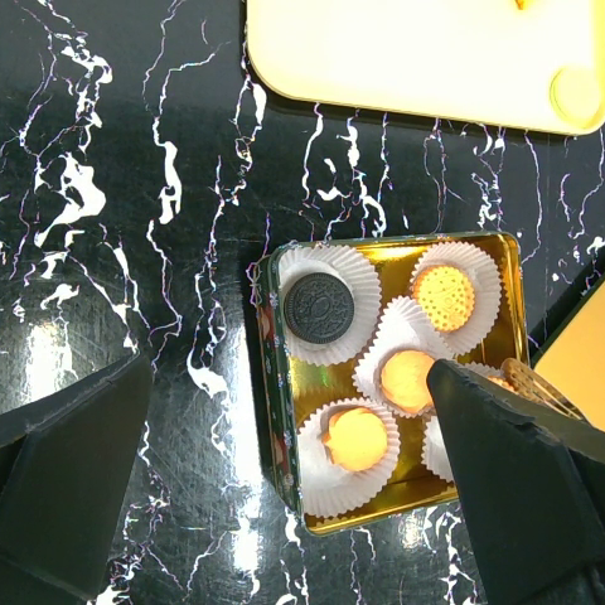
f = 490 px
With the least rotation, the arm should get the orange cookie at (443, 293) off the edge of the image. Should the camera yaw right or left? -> left
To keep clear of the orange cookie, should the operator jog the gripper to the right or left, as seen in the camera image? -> left
